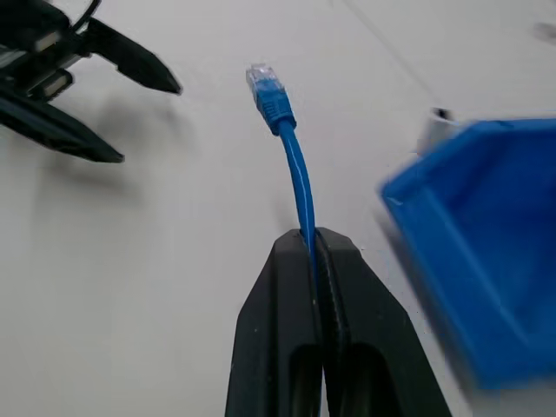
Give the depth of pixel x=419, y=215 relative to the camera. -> Approximately 185 mm
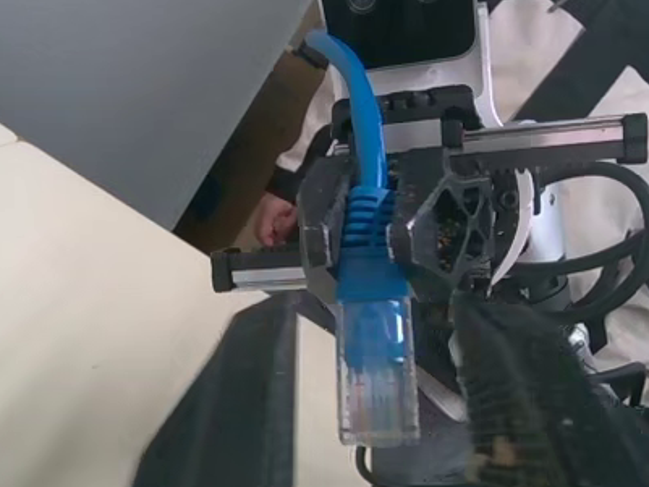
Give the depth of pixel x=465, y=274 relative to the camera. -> Approximately 152 mm
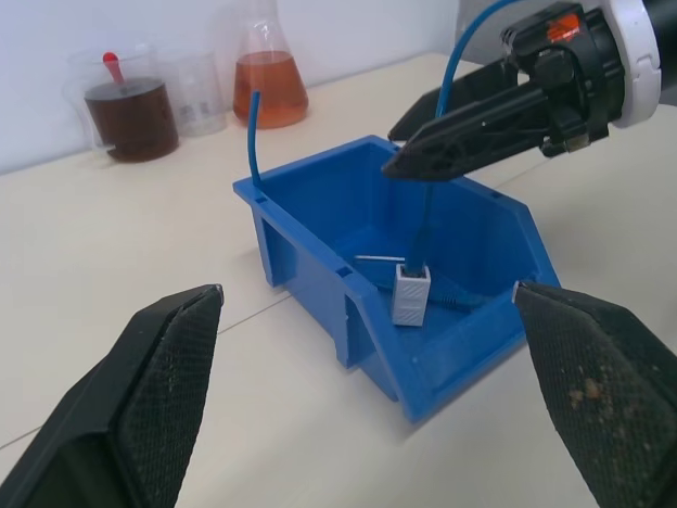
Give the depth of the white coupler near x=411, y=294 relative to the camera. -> Approximately 268 mm
